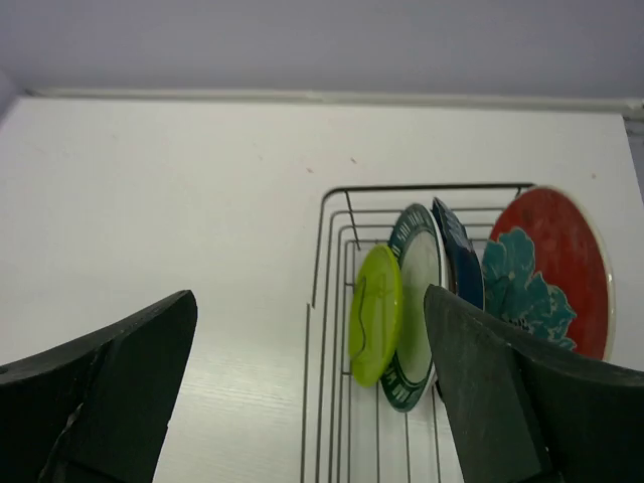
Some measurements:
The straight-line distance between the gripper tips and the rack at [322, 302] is 37.0 centimetres.
